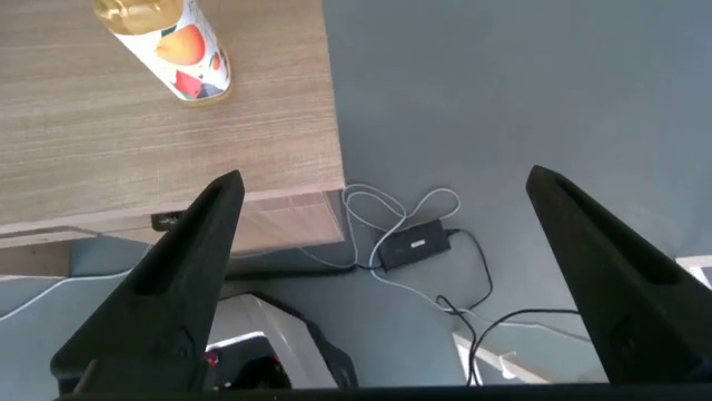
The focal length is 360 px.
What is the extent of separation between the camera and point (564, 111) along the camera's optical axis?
3.924ft

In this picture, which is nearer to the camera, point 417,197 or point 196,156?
point 196,156

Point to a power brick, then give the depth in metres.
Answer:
(412, 241), 1.045 metres

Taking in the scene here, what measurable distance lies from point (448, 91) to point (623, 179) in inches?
24.30

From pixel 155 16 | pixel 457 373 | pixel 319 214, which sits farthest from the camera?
pixel 457 373

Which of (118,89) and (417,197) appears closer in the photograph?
(118,89)

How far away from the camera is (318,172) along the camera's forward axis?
0.377 m

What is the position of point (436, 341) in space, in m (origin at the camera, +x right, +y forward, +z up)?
(0.238, 1.017, -0.412)

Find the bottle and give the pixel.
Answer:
(167,45)

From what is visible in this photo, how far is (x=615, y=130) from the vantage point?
1.173 metres

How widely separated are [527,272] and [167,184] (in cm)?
101.5

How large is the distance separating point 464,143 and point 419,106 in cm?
19.1

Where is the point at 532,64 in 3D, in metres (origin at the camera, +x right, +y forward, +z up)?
(0.622, 1.245, 0.454)

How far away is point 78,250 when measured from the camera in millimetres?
1079

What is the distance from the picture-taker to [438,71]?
4.078 ft

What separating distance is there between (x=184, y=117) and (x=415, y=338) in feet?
2.863

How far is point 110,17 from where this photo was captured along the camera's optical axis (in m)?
0.258

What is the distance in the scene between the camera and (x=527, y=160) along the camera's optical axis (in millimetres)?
1157

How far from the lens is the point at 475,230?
1.098 meters
